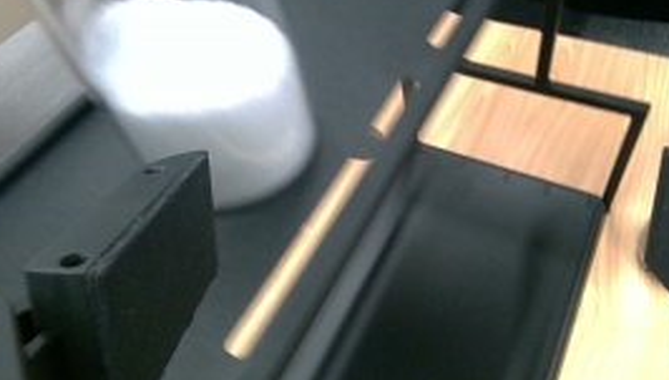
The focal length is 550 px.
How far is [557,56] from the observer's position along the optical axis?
2.078 feet

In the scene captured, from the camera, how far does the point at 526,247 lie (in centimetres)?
48.6

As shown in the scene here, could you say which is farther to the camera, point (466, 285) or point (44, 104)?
point (44, 104)

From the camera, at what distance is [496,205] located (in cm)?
51.7

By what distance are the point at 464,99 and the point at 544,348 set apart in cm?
29.0

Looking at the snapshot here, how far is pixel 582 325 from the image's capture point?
0.438m

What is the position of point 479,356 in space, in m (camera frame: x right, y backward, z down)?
(0.116, -0.437, 0.131)

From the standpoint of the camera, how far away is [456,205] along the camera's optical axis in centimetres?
52.5

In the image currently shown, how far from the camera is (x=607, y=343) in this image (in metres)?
0.427

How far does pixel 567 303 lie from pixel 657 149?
0.206m

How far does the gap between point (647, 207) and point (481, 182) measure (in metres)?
0.154

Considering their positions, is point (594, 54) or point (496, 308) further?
point (594, 54)

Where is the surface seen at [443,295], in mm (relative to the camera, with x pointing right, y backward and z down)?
(95, -473, 90)

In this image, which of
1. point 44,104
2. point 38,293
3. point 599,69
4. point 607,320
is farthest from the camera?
point 44,104

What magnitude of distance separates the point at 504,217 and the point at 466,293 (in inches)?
3.38

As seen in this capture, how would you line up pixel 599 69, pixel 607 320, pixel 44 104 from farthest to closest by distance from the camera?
pixel 44 104 > pixel 599 69 > pixel 607 320

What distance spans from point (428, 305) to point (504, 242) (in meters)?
0.092

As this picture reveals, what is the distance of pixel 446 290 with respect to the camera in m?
0.474

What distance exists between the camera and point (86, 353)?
2.67 inches

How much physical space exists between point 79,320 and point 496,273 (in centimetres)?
44.8

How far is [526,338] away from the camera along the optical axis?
0.439 meters

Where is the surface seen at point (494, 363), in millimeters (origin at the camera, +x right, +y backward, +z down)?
(126, -432, 136)
